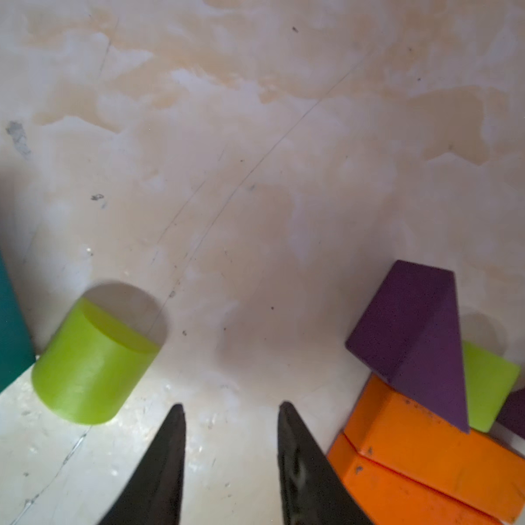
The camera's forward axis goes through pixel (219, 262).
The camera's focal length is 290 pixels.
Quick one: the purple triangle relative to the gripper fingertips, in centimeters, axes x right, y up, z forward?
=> (6.5, 2.4, 0.8)
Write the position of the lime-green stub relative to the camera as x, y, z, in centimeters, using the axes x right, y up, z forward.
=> (10.9, -5.0, 12.3)
